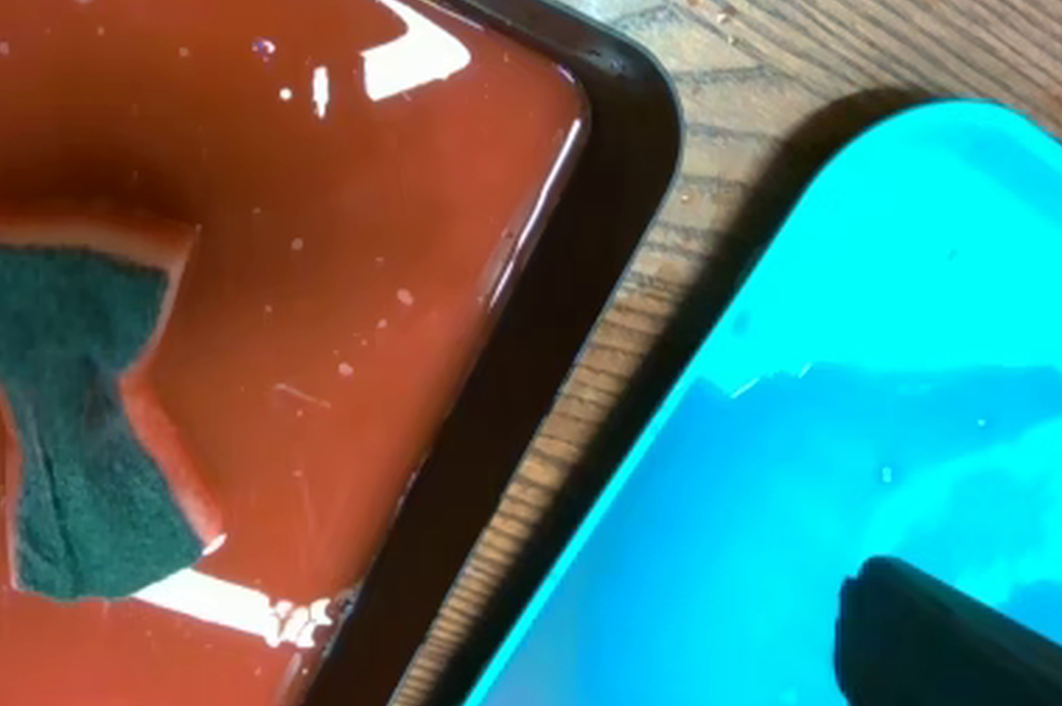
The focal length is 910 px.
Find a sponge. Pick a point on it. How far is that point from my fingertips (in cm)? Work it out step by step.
Where the fingertips would meet: pixel (391, 596), depth ~ 9.5 cm
Sponge: pixel (57, 275), depth ~ 19.2 cm
Ahead = object depth - fingertip depth = 19.2 - 9.5 = 9.7 cm
Right of the fingertips ~ -7.2 cm
Down from the fingertips ~ -3.3 cm
Distance = sqrt(ahead**2 + right**2 + down**2) = sqrt(9.7**2 + (-7.2)**2 + (-3.3)**2) = 12.5 cm
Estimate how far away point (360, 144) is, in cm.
22.5
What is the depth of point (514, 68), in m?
0.225
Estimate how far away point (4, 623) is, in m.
0.247
